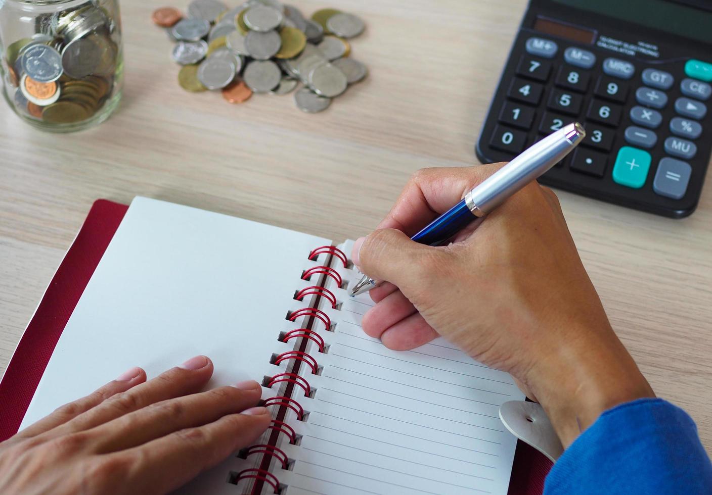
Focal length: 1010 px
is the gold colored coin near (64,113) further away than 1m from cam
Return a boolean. False
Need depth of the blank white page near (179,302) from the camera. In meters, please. 0.494m
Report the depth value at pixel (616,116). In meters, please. 0.580m
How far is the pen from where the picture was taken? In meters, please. 0.451m
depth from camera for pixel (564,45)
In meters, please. 0.607m
